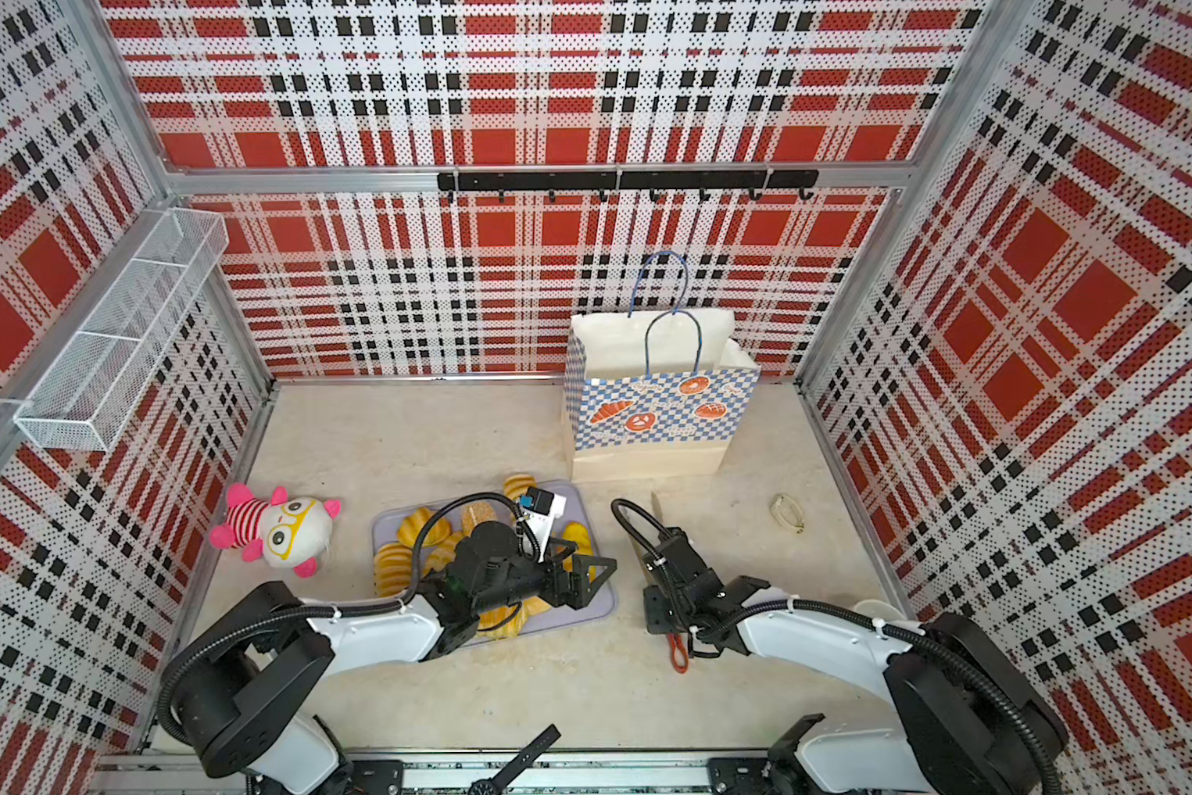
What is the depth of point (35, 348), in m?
0.676
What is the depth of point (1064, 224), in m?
0.690
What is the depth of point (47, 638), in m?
0.695
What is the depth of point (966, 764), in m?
0.423
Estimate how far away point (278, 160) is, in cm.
90.0
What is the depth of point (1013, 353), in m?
0.759
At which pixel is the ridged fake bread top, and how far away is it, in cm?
(517, 485), 100.8 cm
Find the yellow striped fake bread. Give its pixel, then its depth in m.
(577, 531), 0.951 m
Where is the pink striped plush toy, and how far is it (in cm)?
(282, 529), 91.8 cm
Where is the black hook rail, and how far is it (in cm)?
(550, 182), 89.9 cm
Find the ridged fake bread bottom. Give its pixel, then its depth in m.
(497, 624), 0.754 m
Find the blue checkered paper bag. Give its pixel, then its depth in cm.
(656, 386), 88.8 cm
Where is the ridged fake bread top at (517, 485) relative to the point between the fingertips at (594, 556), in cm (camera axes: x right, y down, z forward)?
-10.6, -8.1, 20.1
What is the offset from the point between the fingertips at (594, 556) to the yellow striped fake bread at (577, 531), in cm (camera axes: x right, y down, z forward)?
-0.8, -1.0, 14.4
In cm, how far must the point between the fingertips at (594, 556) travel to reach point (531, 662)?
19.7
